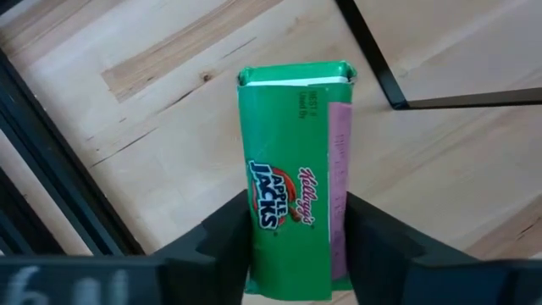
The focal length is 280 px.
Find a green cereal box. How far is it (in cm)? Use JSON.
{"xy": [294, 96], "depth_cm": 7.3}
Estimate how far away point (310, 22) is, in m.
0.193
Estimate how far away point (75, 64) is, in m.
0.198
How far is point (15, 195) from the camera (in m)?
0.204
